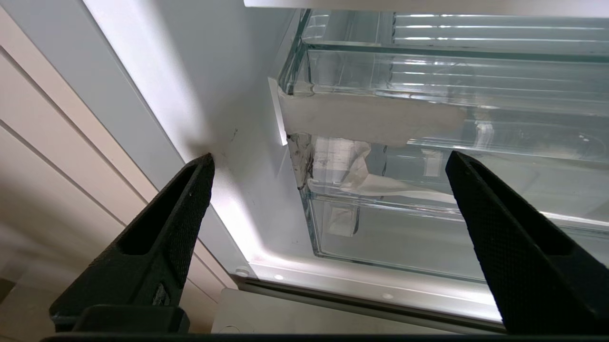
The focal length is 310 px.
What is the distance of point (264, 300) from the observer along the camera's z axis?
251 millimetres

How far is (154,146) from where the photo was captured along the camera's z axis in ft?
0.41

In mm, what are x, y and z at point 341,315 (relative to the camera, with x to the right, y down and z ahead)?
(28, 115, 241)

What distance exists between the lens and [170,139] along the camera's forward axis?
0.12 m

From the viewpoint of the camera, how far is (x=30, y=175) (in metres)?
0.20

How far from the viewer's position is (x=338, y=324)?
0.24 metres

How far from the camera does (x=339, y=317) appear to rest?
24.0 centimetres

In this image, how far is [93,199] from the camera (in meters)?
0.22

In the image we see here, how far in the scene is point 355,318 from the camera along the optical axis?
0.24 meters

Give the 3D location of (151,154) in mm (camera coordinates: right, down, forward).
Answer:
(-64, -6, 129)

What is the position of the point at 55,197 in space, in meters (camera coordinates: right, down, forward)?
(-0.180, 0.021, 0.223)

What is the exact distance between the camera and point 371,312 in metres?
0.24
